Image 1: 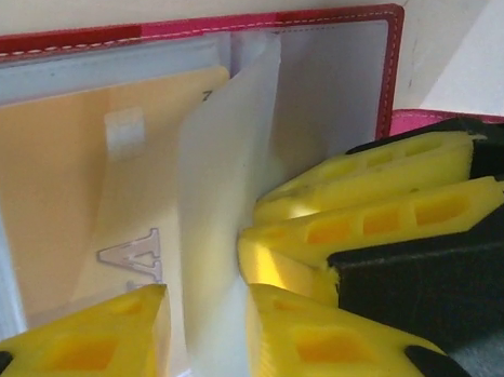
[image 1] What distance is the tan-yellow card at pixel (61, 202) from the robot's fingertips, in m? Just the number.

0.039

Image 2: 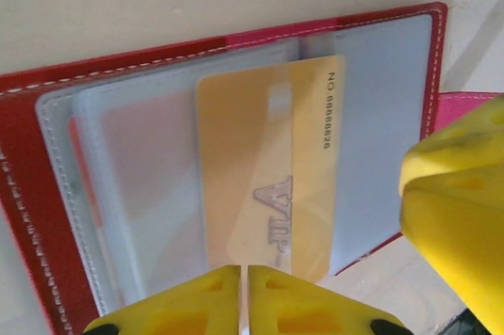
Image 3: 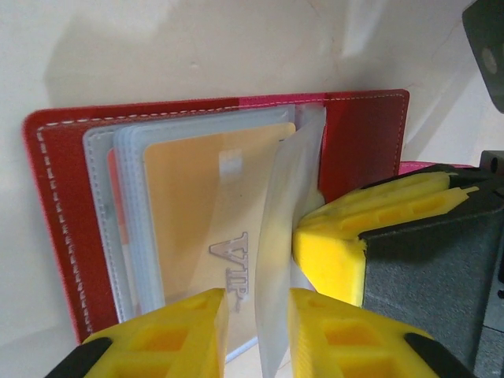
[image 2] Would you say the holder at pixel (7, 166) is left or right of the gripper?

left

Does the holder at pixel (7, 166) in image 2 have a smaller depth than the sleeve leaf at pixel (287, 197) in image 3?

Yes

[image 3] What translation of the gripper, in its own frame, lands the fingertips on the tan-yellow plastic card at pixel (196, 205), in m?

left: 0.018 / up: 0.028 / forward: 0.011

